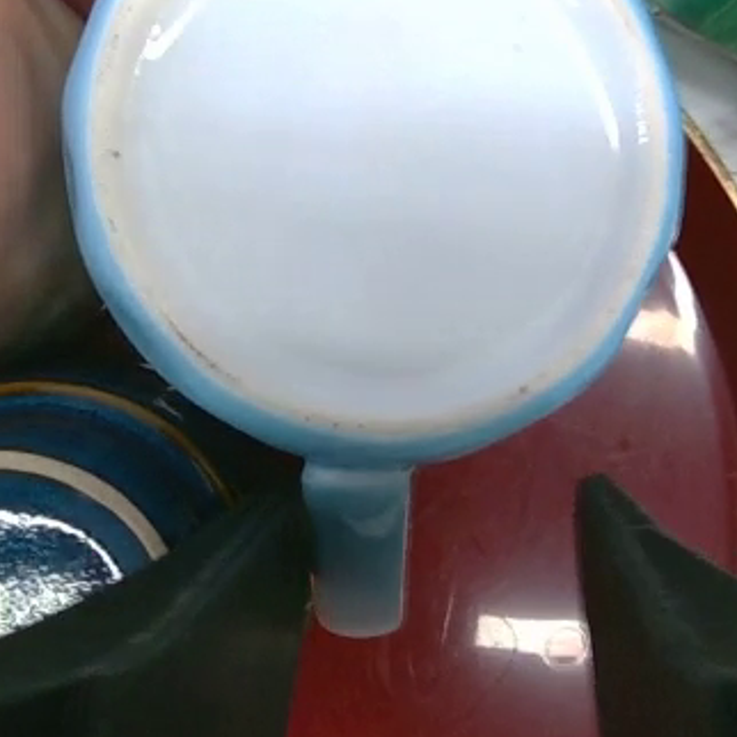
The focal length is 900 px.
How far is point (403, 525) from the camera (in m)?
0.133
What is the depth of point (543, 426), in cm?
21.1
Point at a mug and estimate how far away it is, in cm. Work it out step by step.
Position in the image: (376, 133)
Endpoints: (144, 356), (646, 15)
Size in the image = √((646 - 144)² + (356 - 15)²) = 607 px
True size ≈ 7.1 cm
Depth = focal length × true size / size in the image = 900 × 7.1 / 607 = 10.5 cm
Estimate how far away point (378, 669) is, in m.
0.212
